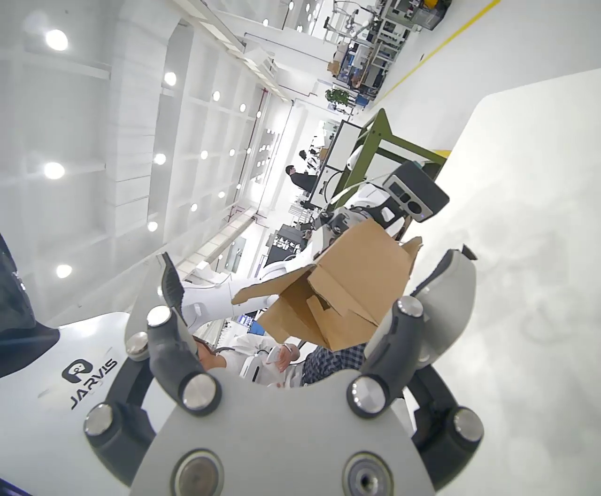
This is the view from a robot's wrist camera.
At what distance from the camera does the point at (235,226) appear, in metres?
about 6.59 meters

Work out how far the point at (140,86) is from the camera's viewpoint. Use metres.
about 3.68 meters

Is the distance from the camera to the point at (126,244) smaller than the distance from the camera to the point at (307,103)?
yes

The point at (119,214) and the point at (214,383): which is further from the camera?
the point at (119,214)

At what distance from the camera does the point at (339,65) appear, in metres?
about 4.37 meters

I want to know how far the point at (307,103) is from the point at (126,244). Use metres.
about 5.54 meters

